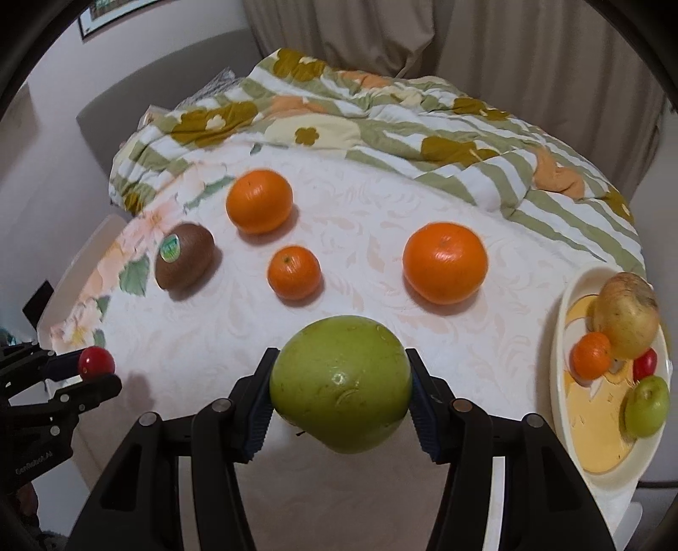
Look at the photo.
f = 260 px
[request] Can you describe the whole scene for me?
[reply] Several fruits are spread over a pale surface with a floral pattern, and more sit on a cream plate at the right. A black gripper in front holds a round green fruit, and another at the left holds something small and red. Behind them are a rumpled striped blanket, a grey headboard and long curtains.
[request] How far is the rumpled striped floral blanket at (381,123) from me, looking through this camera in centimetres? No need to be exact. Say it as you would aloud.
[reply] sixty-four centimetres
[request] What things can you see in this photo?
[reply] There are orange citrus fruits, a brown oval fruit with a sticker, green fruits, small red items, a cream plate, black grippers, a patterned blanket and curtains.
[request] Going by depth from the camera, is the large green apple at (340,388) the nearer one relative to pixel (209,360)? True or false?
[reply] true
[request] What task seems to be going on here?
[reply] Picking up fruit, perhaps to put on the plate.
